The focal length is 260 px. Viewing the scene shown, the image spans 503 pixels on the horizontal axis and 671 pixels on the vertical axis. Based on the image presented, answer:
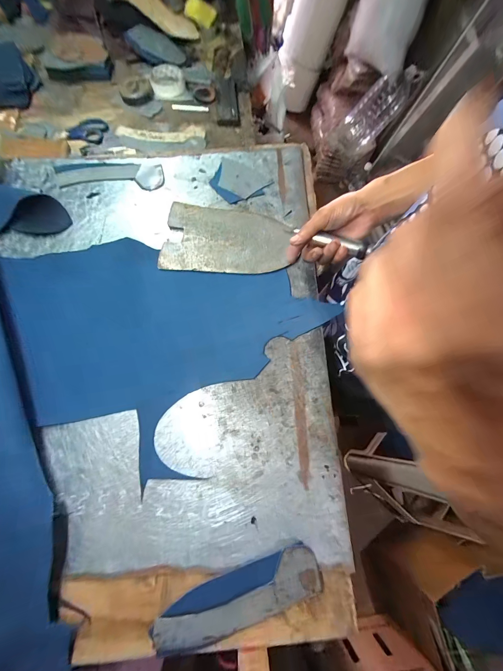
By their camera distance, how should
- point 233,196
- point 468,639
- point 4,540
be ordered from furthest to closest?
point 468,639
point 233,196
point 4,540

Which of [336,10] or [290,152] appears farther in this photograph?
[336,10]

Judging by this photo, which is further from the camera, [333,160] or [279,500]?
[333,160]

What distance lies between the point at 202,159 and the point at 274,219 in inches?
8.52

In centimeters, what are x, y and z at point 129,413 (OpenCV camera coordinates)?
(-19.7, 12.6, 42.6)

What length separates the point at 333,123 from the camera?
1.62 meters

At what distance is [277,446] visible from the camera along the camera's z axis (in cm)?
41.5

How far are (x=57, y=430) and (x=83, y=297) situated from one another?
234 mm

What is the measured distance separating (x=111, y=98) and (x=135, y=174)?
0.29 m

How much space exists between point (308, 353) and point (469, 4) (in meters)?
1.76

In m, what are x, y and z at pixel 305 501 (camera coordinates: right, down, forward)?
(0.080, 0.246, 0.391)

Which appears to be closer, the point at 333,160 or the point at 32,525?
the point at 32,525

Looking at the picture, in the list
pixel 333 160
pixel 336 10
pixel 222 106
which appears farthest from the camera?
pixel 336 10

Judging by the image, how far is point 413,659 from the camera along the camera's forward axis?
0.89 m

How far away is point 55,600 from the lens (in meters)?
0.34

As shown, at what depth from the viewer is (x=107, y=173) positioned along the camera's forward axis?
562 mm

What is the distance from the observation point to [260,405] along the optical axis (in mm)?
433

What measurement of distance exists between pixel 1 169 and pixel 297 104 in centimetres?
185.9

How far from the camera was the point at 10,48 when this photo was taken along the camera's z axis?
2.165 ft

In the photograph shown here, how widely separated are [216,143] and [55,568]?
817 mm

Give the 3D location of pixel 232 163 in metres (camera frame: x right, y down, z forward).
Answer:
(-0.040, -0.370, 0.567)

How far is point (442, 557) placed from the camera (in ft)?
3.36

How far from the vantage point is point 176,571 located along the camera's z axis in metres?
0.37
